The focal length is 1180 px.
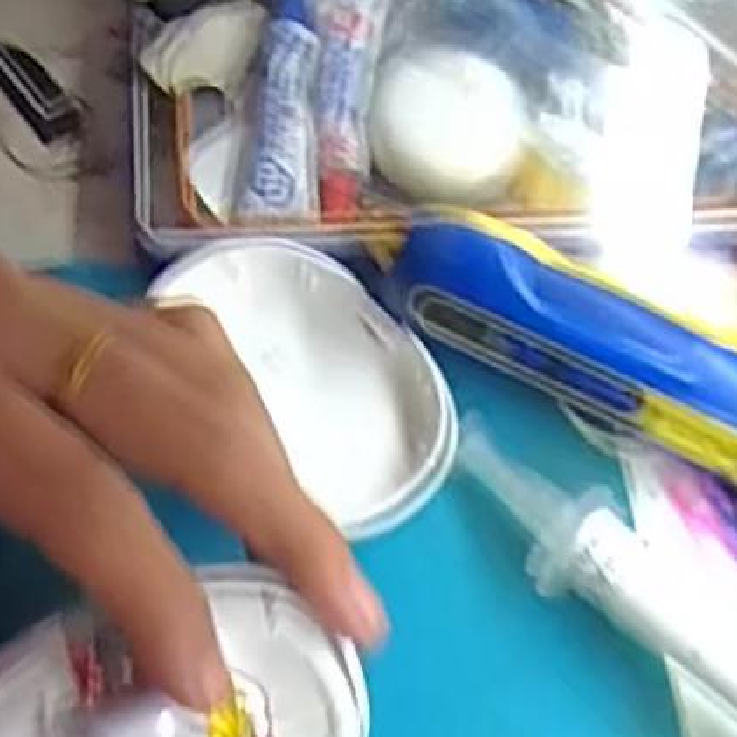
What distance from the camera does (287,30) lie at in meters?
0.357

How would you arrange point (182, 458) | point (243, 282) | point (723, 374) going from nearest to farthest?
point (182, 458) < point (723, 374) < point (243, 282)

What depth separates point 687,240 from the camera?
35.5 cm

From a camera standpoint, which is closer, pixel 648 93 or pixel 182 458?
pixel 182 458

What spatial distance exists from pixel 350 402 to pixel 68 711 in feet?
0.383

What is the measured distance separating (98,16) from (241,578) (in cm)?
22.5

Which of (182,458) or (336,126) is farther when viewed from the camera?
(336,126)

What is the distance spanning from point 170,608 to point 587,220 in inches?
7.22

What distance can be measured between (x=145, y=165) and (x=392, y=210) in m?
0.076

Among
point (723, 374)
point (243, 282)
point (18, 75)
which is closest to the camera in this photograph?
point (723, 374)

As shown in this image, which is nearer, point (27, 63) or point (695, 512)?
point (695, 512)

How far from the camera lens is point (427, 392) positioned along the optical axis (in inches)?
12.48

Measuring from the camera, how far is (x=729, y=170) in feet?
1.156

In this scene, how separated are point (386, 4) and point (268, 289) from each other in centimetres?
10.5

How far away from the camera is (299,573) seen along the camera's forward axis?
0.243 metres

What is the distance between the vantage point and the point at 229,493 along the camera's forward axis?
239 mm

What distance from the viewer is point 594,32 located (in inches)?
13.92

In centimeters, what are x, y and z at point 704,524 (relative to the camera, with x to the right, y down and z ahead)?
(8.9, 4.1, 31.9)

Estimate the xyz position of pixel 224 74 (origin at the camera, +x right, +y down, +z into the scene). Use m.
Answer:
(-0.045, -0.091, 0.358)

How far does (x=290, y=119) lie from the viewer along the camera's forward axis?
0.343 m

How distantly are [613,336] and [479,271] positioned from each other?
38mm

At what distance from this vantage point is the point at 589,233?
34.5 cm

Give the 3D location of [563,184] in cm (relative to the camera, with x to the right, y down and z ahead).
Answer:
(5.7, -5.4, 34.5)
